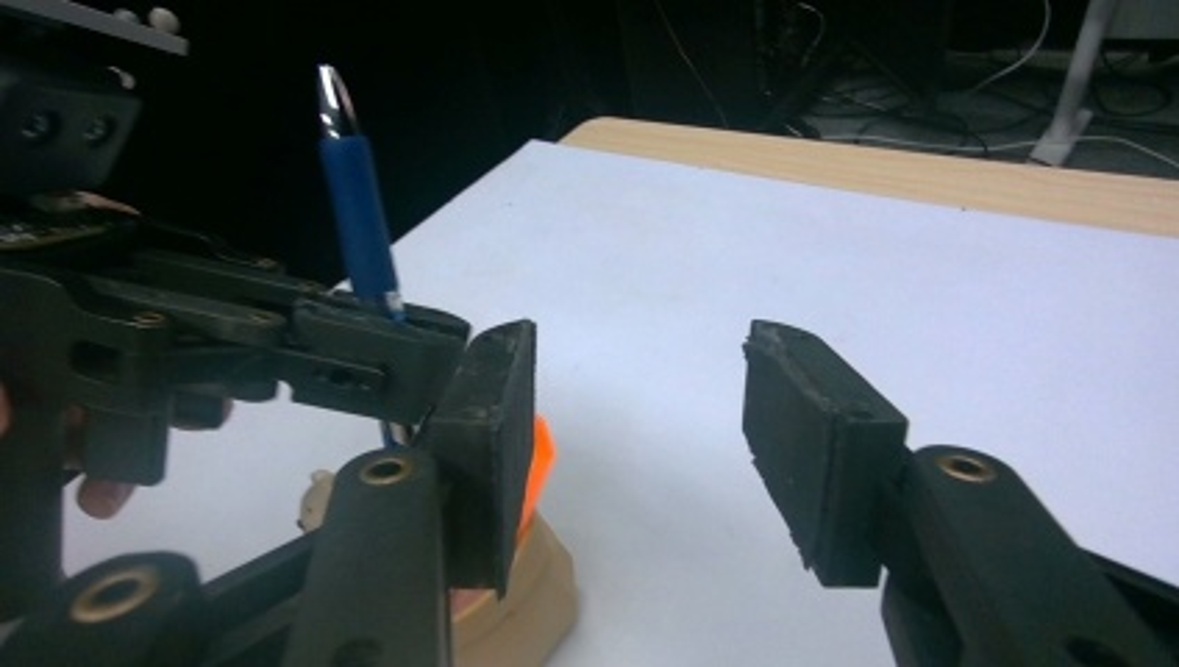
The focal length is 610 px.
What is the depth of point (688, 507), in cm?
28.5
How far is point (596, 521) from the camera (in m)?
0.29
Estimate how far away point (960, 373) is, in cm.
30.1
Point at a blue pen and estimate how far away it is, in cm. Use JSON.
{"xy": [357, 207], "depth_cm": 14.6}
